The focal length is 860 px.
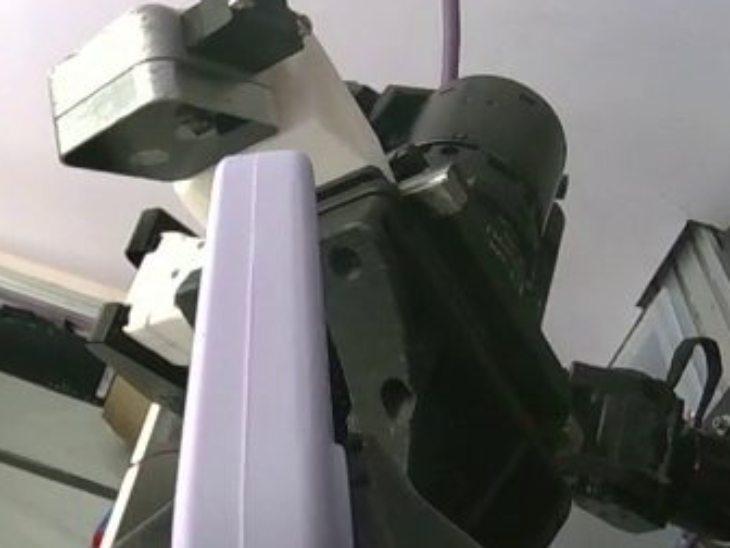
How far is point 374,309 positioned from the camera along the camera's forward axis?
0.614 feet

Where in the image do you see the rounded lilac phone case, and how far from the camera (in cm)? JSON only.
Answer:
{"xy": [261, 457], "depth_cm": 6.6}

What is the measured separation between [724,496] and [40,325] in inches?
25.60

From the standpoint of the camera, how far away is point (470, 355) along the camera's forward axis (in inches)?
7.98

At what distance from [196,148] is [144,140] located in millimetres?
14

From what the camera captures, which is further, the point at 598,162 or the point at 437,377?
the point at 598,162

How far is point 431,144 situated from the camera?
268 millimetres

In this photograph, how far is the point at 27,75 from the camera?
0.778 meters

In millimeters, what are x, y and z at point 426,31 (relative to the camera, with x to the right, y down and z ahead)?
(50, -198, 720)

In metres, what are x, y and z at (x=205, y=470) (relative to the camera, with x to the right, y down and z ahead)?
(-0.013, 0.015, 0.065)

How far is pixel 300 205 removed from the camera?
0.308 feet

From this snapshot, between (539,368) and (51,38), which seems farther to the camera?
(51,38)

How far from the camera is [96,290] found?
0.868 metres

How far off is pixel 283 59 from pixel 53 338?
0.863 m

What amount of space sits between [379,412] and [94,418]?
134.32 inches

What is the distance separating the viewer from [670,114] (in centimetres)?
72.8

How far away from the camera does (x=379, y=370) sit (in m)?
0.189

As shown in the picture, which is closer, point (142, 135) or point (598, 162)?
point (142, 135)
